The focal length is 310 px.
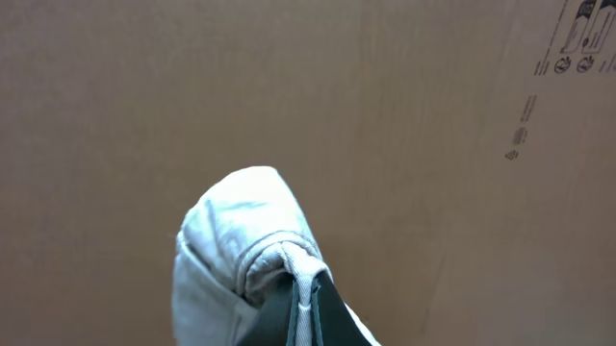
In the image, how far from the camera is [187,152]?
1.079 ft

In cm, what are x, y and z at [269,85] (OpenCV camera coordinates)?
(-3.8, -8.5, 29.9)

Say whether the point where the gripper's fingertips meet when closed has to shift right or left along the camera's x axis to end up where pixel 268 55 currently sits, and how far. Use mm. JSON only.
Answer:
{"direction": "left", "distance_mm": 37}

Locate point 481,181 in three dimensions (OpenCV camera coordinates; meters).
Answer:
(0.211, 0.009, 0.381)

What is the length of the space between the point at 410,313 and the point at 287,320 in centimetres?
51.3

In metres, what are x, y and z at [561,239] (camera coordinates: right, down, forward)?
(0.362, 0.095, 0.443)

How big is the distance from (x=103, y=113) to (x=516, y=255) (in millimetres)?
554

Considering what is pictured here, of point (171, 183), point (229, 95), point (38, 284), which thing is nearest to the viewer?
point (229, 95)

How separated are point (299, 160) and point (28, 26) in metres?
0.264

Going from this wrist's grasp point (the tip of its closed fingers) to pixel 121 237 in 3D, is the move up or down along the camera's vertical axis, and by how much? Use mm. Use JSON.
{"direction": "down", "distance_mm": 46}

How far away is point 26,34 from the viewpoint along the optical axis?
0.263 meters

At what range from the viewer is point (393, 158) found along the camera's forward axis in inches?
13.88

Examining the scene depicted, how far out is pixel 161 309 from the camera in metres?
0.468

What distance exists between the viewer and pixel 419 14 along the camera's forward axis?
27.8 centimetres

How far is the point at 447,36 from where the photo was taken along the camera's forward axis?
0.289 m

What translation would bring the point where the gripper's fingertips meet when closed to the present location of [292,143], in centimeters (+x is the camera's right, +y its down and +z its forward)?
(-1.7, -6.6, 23.8)

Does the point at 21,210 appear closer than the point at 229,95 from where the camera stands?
No

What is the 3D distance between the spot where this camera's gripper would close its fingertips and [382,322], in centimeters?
48.4

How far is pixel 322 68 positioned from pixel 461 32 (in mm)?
133

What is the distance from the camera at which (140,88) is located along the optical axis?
29.2cm

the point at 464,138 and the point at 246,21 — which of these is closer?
the point at 246,21

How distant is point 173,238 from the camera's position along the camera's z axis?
39.2cm

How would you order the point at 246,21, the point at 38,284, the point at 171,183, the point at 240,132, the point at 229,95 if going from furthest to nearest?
the point at 38,284 > the point at 171,183 > the point at 240,132 > the point at 229,95 > the point at 246,21

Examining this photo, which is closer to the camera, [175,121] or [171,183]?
[175,121]

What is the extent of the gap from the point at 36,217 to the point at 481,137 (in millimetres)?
523

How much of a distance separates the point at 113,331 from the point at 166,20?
48.0 cm

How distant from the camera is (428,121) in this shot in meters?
0.333
